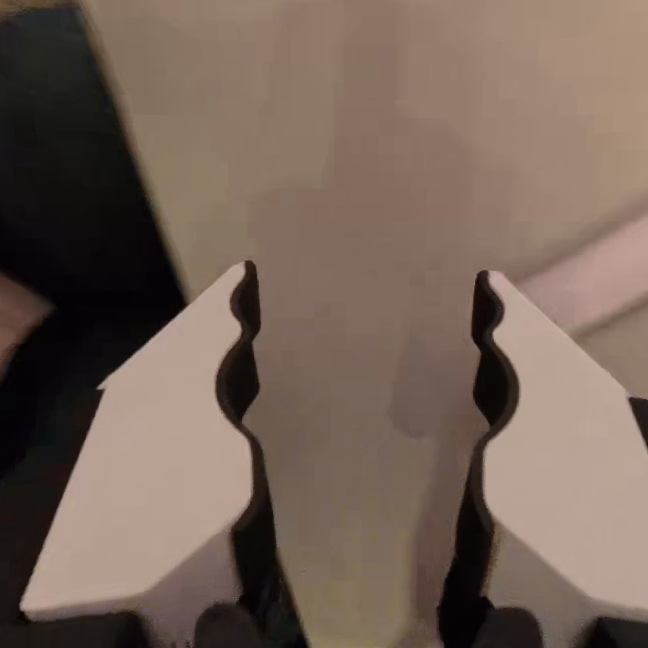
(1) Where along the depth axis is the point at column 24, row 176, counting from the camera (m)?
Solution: approx. 0.305 m
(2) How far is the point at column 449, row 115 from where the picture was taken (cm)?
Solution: approx. 18.9 cm
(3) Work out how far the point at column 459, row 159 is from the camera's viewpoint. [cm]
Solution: approx. 18.6 cm
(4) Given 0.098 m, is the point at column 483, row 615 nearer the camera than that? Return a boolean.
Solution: false
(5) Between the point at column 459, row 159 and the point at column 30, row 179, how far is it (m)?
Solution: approx. 0.234 m
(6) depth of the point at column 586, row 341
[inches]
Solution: approx. 6.4 in
